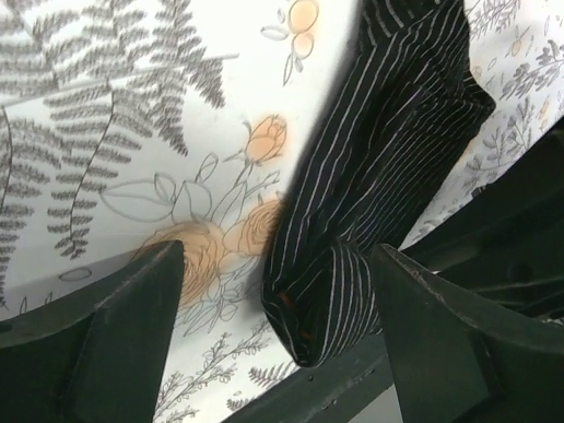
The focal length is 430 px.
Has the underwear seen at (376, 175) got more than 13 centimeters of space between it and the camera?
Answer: yep
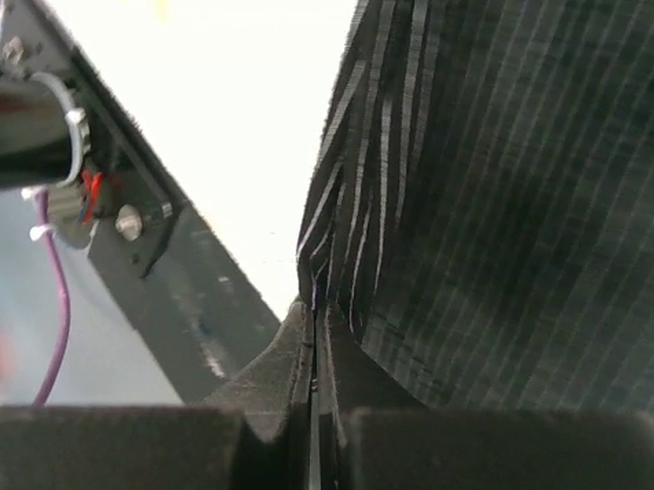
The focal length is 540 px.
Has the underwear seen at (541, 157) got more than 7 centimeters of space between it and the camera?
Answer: yep
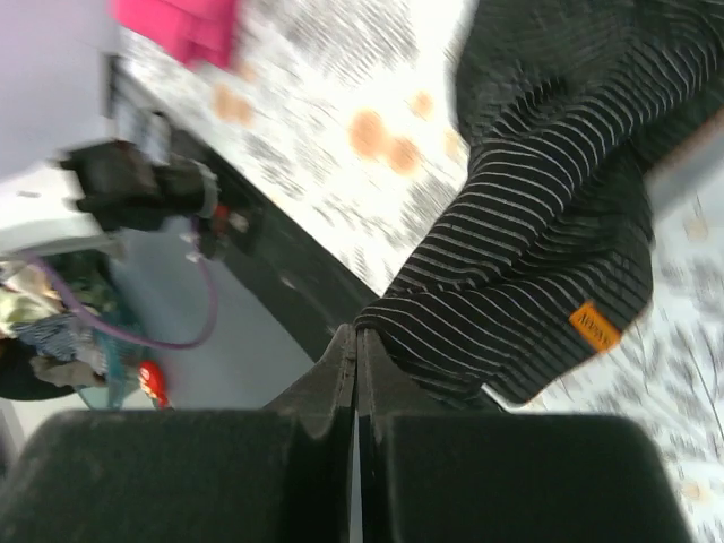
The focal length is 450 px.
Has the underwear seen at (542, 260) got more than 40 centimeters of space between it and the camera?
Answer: nope
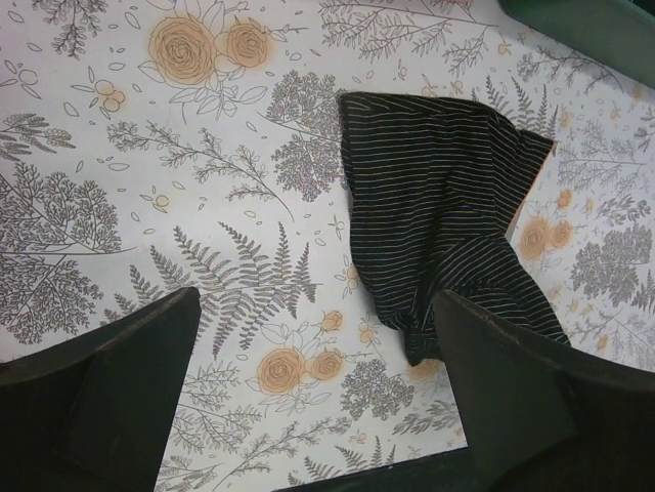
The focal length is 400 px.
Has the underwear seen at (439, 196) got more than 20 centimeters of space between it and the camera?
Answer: yep
